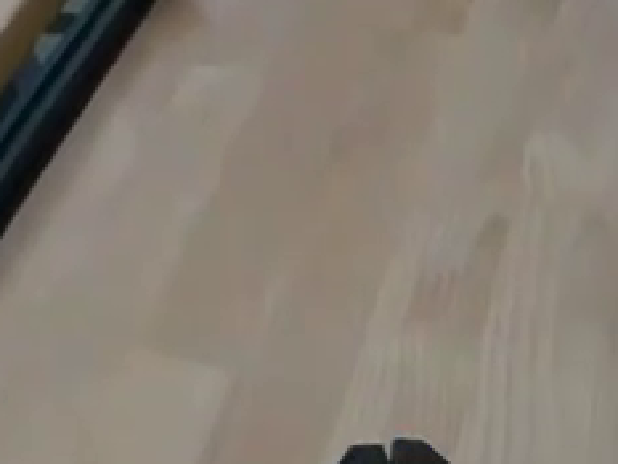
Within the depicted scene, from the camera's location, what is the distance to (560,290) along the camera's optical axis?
13.23 inches

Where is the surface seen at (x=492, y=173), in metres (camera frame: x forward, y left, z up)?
(0.381, -0.080, 0.025)

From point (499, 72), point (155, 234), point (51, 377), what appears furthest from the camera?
point (499, 72)

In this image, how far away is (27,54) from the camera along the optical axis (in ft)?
1.630

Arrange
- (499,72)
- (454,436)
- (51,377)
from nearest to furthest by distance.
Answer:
(454,436) < (51,377) < (499,72)

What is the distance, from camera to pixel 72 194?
40.2 cm

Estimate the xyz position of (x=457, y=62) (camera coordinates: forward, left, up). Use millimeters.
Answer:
(433, -73, 82)

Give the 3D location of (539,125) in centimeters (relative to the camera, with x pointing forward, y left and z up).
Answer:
(39.8, -10.5, 4.7)

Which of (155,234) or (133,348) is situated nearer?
(133,348)

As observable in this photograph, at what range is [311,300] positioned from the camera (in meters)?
0.346

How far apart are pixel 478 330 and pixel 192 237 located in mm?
130

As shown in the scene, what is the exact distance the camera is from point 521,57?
0.431 meters

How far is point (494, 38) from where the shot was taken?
44.3 cm

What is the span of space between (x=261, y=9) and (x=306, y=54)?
4.9 cm

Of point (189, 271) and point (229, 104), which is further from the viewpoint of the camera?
point (229, 104)

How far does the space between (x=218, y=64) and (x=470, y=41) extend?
5.03 inches

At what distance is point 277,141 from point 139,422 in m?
0.154

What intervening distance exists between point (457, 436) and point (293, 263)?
103 mm

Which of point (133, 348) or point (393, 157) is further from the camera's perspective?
point (393, 157)

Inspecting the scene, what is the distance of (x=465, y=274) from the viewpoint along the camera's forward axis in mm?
346

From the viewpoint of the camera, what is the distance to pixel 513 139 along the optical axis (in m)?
0.394

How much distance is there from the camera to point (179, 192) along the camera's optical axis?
1.296 feet
